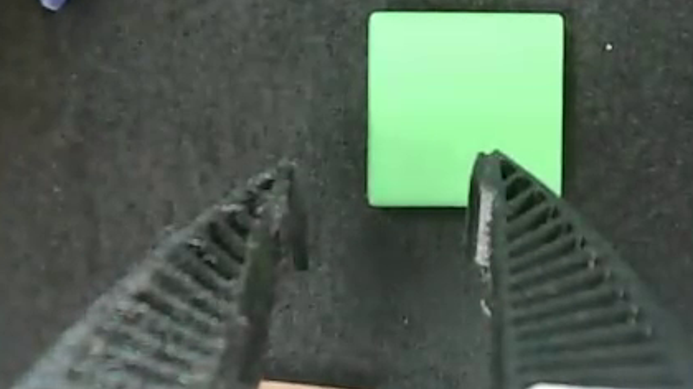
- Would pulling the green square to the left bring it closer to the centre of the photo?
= yes
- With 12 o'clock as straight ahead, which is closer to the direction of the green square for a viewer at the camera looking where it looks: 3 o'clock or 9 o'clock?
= 3 o'clock
